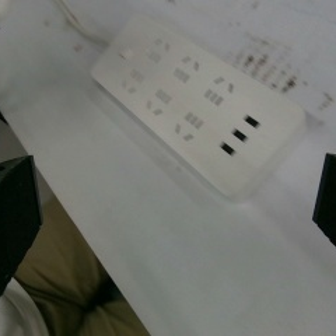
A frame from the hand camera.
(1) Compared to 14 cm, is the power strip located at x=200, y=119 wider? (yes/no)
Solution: no
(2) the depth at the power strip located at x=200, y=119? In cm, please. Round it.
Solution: 26
